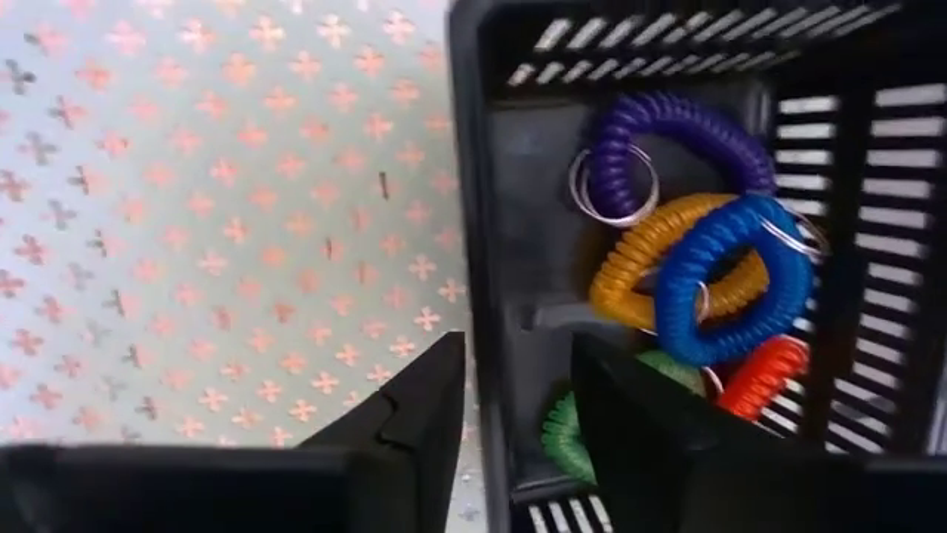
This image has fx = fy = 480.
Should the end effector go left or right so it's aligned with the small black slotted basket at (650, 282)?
right
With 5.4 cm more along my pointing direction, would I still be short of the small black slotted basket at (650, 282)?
no
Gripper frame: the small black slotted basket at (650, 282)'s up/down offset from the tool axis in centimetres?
0.5 cm up
